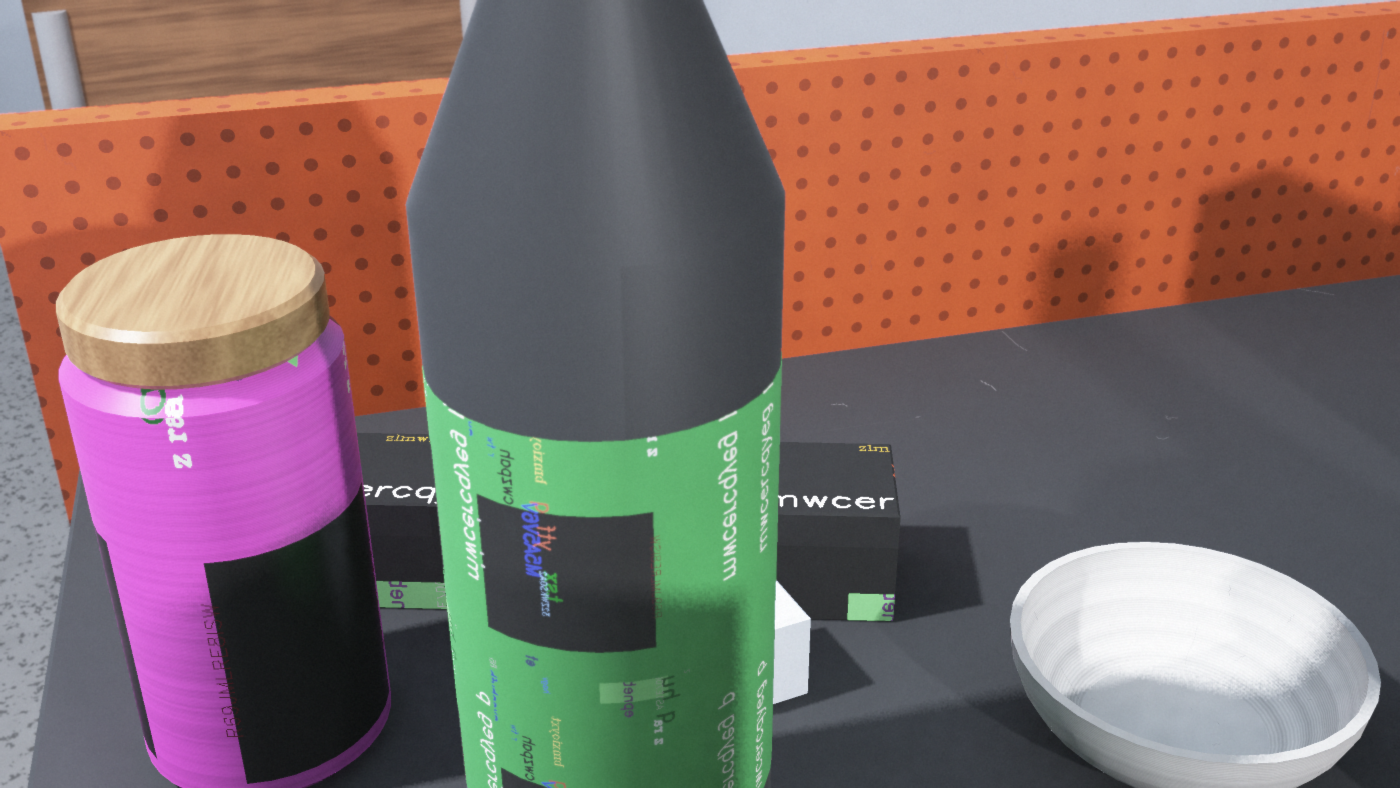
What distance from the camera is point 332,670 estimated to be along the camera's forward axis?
1.286 ft

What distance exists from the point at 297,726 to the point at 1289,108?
0.51 metres

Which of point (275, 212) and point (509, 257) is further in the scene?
point (275, 212)

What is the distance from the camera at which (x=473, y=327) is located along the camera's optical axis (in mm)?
275

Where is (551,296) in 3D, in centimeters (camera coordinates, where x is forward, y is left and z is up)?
(26.4, 2.7, 1.8)

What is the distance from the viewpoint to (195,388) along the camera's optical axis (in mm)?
343

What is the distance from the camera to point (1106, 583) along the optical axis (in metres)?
0.45

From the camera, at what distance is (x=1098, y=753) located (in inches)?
15.13

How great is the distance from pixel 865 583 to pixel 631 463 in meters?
0.20

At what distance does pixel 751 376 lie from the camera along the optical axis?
0.29 meters

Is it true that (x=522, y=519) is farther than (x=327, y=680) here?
No

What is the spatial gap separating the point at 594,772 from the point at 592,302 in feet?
0.37

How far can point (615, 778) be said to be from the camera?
318mm

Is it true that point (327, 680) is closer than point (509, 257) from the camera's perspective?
No

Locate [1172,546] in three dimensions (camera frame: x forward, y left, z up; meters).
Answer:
(0.451, -0.146, -0.047)

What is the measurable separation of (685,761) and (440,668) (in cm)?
15.4

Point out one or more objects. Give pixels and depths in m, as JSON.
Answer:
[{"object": "jar", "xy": [228, 506], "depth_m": 0.354}]

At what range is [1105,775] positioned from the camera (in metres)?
0.41
